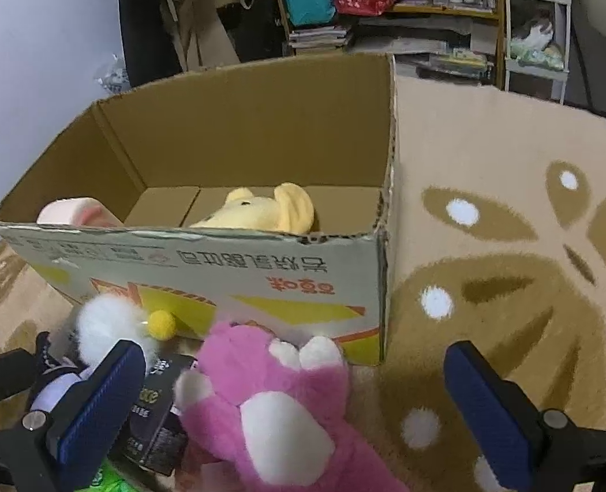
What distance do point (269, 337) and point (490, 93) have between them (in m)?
0.416

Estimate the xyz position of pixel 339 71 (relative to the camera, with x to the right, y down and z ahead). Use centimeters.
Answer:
(2.3, -10.7, 20.0)

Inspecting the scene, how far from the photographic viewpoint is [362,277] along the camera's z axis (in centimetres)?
11.9

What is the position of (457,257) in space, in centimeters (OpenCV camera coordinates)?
(10.2, 0.8, 22.0)

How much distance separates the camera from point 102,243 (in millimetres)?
139

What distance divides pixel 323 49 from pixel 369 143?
941 mm

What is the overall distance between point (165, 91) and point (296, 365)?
0.212m

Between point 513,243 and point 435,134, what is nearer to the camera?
point 513,243

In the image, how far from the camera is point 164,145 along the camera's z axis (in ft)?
0.902

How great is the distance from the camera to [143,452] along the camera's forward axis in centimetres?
13.7

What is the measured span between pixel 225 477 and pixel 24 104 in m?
1.246

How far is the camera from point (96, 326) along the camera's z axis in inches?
6.73

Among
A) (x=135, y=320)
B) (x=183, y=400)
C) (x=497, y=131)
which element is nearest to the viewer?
(x=183, y=400)

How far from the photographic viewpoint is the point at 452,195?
0.854 feet

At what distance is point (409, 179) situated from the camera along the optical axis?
282mm

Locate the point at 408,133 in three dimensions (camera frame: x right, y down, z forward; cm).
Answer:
(10.5, -11.2, 33.2)

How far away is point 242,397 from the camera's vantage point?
139mm

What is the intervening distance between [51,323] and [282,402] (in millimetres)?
231

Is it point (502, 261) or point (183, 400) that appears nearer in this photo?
point (183, 400)

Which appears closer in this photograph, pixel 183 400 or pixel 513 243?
pixel 183 400

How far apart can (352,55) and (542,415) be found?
7.89 inches

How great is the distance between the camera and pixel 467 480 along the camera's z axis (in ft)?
0.425

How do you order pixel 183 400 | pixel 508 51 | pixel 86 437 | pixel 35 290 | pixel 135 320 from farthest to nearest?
pixel 508 51
pixel 35 290
pixel 135 320
pixel 183 400
pixel 86 437
